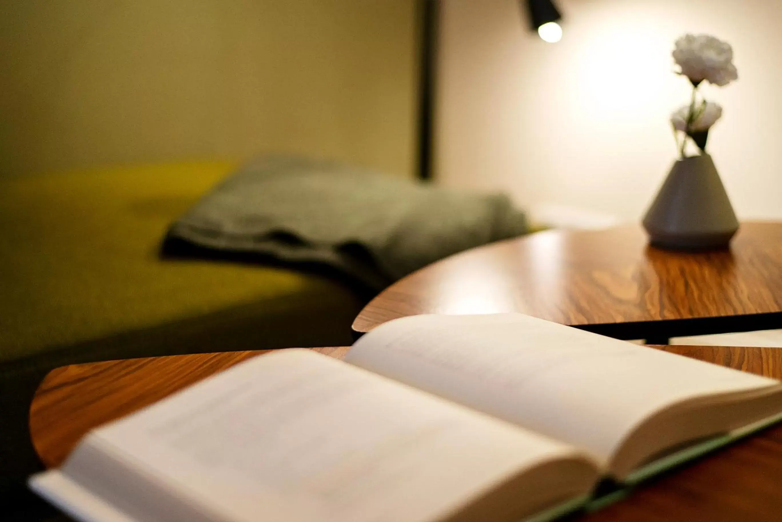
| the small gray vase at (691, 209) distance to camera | 1.3 m. |
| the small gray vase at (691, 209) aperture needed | 0.1 m. |
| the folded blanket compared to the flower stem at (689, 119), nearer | The flower stem. |
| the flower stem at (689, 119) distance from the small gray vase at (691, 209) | 0.1 m. |
